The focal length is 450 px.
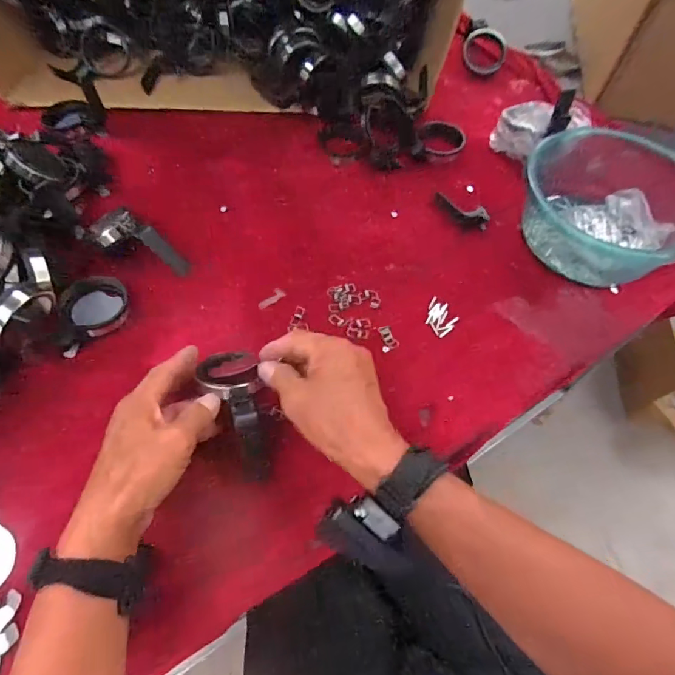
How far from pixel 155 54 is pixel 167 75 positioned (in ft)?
0.168

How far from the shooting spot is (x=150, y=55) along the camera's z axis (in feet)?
2.341

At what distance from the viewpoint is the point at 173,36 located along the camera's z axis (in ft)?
2.324

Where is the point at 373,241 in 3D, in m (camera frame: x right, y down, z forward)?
(0.046, -0.123, 0.572)

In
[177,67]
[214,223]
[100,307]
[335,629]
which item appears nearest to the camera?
[335,629]

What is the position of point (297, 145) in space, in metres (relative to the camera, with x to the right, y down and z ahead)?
(-0.057, -0.272, 0.632)

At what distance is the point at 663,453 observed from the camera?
1025mm

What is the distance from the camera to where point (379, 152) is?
0.623 meters

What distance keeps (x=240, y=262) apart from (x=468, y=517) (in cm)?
37.9

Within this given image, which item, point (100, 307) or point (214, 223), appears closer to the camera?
point (100, 307)

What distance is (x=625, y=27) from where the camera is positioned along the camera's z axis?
61.8 cm

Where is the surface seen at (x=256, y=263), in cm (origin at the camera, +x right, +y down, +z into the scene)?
(-9.9, -9.0, 54.5)

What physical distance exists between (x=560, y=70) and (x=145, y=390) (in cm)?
80.1

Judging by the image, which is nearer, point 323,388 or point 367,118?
point 323,388

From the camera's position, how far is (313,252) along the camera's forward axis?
0.561 m

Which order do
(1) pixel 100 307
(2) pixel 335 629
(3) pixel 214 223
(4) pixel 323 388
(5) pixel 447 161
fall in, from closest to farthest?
1. (4) pixel 323 388
2. (2) pixel 335 629
3. (1) pixel 100 307
4. (3) pixel 214 223
5. (5) pixel 447 161

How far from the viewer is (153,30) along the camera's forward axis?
70.7cm

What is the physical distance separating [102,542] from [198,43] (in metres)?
0.736

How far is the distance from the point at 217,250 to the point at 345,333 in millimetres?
193

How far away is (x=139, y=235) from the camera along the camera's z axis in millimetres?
502

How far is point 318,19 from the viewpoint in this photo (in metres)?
0.665

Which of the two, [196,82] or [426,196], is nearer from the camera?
[426,196]

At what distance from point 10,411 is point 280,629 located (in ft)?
1.106
